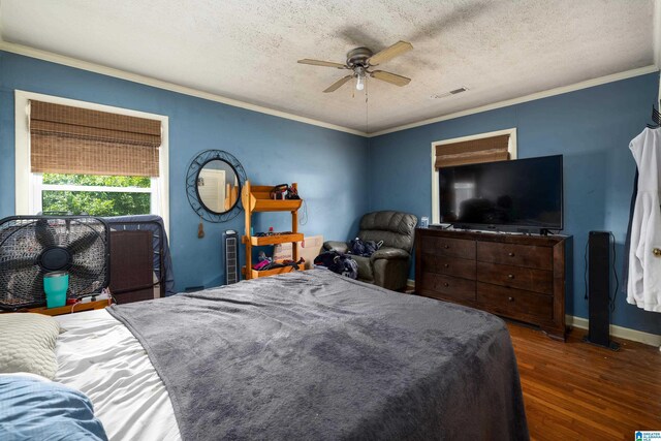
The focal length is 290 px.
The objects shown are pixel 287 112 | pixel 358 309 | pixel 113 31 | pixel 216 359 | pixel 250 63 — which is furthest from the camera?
pixel 287 112

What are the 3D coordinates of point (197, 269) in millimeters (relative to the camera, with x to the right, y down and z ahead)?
(-1469, 537, 3219)

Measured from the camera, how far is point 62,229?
154 centimetres

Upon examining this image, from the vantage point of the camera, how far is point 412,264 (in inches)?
178

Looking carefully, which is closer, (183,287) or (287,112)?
(183,287)

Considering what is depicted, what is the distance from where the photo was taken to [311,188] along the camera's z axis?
4.34 meters

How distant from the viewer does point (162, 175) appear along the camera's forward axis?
2.98 meters

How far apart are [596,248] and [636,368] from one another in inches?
38.1

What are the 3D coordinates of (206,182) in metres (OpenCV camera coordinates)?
(-1.41, -0.43, 3.29)

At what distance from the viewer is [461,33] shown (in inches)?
84.8

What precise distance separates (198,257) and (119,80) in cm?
188

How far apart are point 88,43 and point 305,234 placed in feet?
9.75

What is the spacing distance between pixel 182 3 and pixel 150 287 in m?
1.98

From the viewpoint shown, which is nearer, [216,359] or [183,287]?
[216,359]

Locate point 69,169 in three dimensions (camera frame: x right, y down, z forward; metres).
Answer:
(-2.24, -0.43, 2.50)

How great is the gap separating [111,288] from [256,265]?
4.84 feet

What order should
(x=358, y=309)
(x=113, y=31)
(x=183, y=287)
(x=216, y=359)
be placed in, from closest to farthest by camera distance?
(x=216, y=359) → (x=358, y=309) → (x=113, y=31) → (x=183, y=287)

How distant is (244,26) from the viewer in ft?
6.71

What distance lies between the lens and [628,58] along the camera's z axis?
8.19ft

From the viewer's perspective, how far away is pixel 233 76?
285 cm

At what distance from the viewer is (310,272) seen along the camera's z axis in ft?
7.58

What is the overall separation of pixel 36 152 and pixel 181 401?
107 inches

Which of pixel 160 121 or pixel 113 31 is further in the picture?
pixel 160 121
